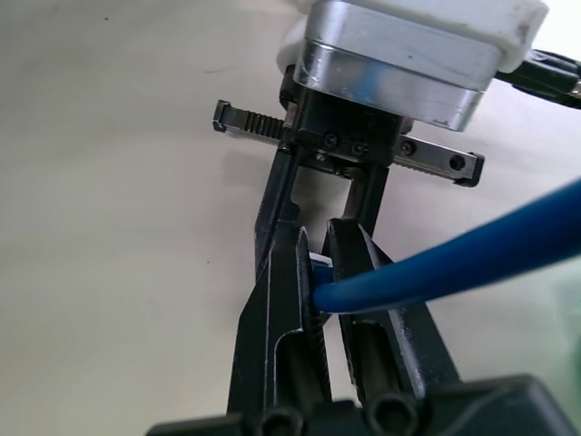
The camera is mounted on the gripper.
- larger camera distance pixel (260, 354) or pixel (356, 226): pixel (356, 226)
- measured depth of pixel (317, 307): 70 mm
- camera depth of pixel (305, 269): 77 mm
- camera depth of pixel (382, 103): 87 mm
- nearer item, pixel (281, 94) vs pixel (552, 76): pixel (552, 76)
- point-to-point distance pixel (356, 226)–pixel (281, 94): 72 mm
